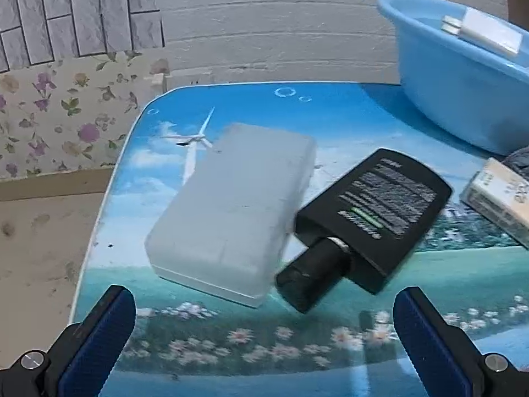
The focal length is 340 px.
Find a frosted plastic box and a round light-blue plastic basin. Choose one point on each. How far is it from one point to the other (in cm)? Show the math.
Frosted plastic box: at (219, 237), depth ≈ 15.1 cm
Round light-blue plastic basin: at (479, 95), depth ≈ 21.0 cm
Gap across the image ≈ 20.6 cm
Depth gap = 21.0 − 15.1 = 5.9 cm
Distance = √(gap across the image² + depth gap²) = √(20.6² + 5.9²) = 21.4 cm
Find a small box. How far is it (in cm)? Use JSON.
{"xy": [497, 192], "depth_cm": 18.3}
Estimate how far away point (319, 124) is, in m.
0.275
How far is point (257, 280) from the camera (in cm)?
14.1
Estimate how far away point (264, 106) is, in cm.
29.7
